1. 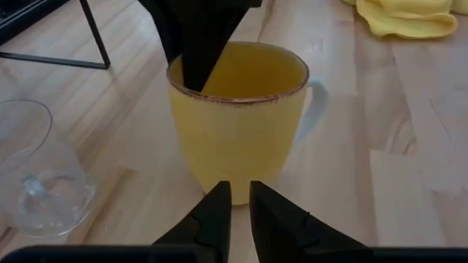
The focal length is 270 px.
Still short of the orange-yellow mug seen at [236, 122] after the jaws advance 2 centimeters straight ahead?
yes
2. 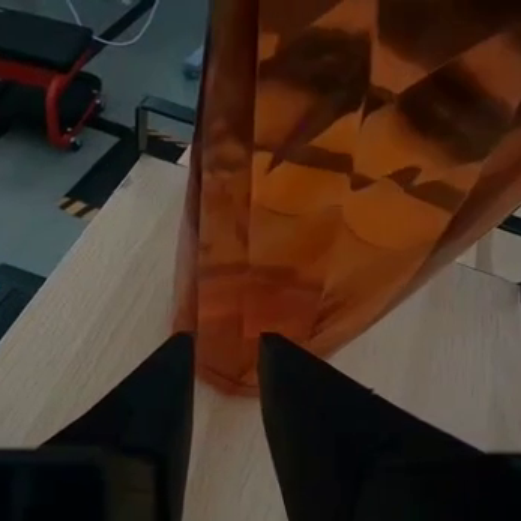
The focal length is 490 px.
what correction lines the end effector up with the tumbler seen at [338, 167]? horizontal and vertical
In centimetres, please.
2.3 centimeters to the right, then 4.1 centimeters up
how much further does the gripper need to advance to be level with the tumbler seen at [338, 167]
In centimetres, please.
1.3 centimeters
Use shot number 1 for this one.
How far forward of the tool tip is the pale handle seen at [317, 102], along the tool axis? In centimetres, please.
19.8 centimeters
